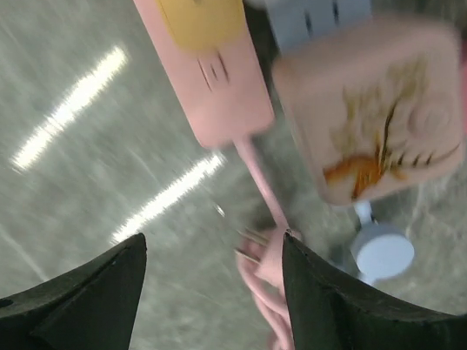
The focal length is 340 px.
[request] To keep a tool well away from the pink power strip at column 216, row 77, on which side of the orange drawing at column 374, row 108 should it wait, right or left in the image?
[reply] right
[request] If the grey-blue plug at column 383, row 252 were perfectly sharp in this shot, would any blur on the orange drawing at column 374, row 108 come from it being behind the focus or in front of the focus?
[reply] in front of the focus
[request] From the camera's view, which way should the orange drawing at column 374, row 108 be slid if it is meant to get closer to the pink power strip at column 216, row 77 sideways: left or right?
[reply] left
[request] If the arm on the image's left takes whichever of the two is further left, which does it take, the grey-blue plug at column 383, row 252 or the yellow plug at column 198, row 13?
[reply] the yellow plug
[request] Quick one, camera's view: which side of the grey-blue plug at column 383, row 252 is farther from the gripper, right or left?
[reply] right
